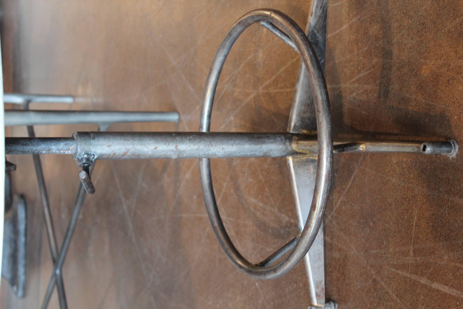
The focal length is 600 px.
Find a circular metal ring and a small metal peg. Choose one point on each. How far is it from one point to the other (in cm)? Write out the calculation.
Circular metal ring: at (321, 136), depth ≈ 80.2 cm
Small metal peg: at (86, 180), depth ≈ 80.1 cm
Offset in the image plane ≈ 32.1 cm
Depth offset = 80.2 - 80.1 = 0.1 cm
Straight-line distance = sqrt(offset in the image plane^2 + depth offset^2) = sqrt(32.1^2 + 0.1^2) = 32.1 cm
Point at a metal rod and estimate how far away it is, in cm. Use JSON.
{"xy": [209, 145], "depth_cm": 92.0}
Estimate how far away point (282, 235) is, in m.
1.226
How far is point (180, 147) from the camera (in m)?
0.906
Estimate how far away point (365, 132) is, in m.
1.031
